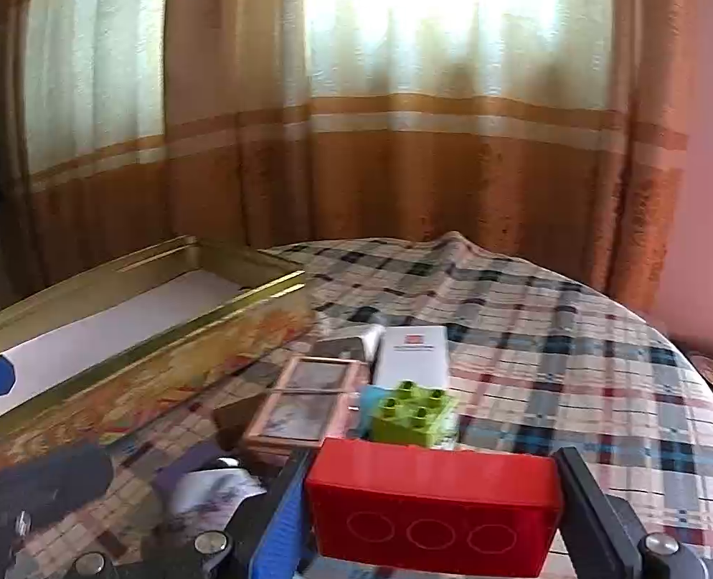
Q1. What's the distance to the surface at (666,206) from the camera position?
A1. 54.4cm

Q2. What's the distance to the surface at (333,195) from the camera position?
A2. 79.3cm

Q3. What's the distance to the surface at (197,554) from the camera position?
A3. 6.9cm

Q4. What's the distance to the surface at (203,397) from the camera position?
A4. 27.9cm

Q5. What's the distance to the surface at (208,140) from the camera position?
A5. 80.7cm

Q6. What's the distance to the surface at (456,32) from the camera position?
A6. 64.6cm

